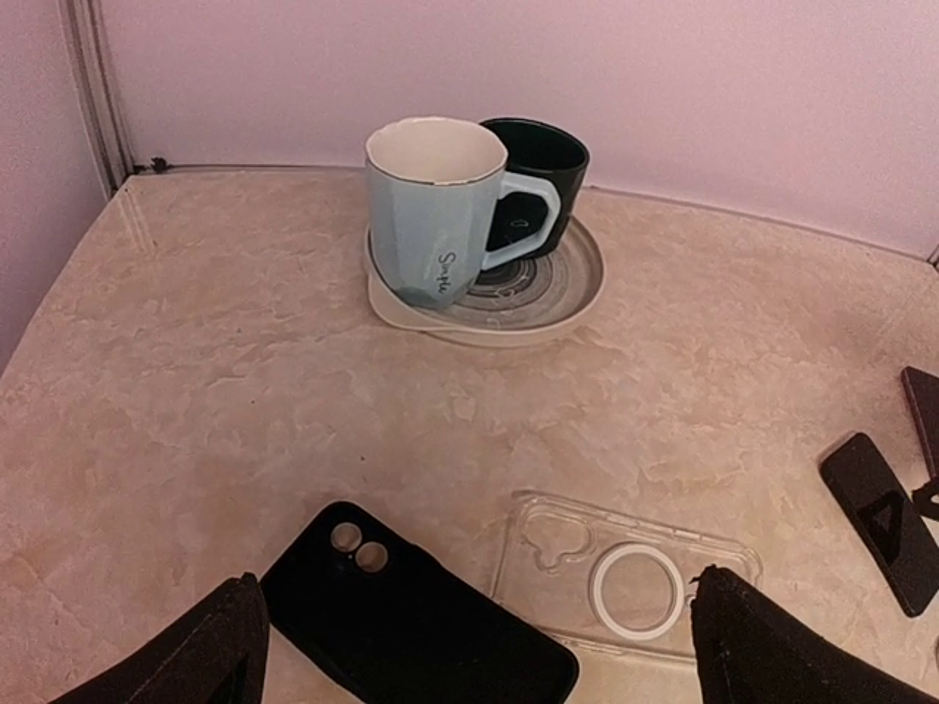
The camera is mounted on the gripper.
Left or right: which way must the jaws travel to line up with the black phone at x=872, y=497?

Right.

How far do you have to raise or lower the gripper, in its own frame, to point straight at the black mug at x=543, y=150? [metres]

Up 0.061 metres.

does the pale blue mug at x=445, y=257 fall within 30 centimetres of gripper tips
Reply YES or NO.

YES.

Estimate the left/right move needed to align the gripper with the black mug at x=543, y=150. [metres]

Right 0.059 metres.

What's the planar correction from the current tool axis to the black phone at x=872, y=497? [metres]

Right 0.296 metres, then down 0.138 metres.

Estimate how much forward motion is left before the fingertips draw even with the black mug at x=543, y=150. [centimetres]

36.4 centimetres.

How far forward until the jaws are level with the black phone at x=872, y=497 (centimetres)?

15.2 centimetres.

